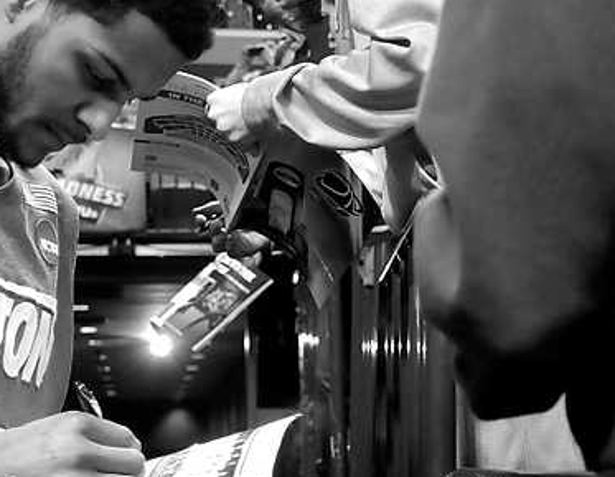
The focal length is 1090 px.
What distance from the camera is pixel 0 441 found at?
1.18m

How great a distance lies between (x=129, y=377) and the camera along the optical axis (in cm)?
1564

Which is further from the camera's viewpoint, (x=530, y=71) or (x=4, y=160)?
(x=4, y=160)

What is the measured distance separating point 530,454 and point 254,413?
6047mm

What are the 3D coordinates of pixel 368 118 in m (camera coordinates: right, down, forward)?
(0.10, -0.20, 1.85)

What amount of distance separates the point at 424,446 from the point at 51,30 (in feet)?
2.78

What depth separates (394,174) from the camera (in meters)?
1.98

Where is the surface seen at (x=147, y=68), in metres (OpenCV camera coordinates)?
(-0.23, -0.25, 1.56)

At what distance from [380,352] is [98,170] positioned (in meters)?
4.14

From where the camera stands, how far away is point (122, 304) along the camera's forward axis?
9.05 meters

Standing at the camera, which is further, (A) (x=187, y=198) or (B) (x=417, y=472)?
(A) (x=187, y=198)

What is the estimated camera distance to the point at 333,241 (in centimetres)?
269

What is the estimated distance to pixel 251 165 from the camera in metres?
2.47

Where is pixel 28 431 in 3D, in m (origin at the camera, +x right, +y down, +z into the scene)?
(-0.30, 0.21, 1.18)

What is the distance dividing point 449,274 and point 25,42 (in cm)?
88

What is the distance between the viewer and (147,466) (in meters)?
1.35

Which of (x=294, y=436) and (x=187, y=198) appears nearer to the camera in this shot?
(x=294, y=436)

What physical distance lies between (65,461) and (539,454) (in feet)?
2.27

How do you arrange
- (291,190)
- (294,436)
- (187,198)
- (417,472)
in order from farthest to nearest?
1. (187,198)
2. (294,436)
3. (291,190)
4. (417,472)

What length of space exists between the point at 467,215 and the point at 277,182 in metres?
1.78

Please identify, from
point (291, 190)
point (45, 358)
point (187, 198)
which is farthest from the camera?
point (187, 198)

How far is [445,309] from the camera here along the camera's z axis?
29.5 inches

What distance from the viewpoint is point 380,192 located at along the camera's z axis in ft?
7.24
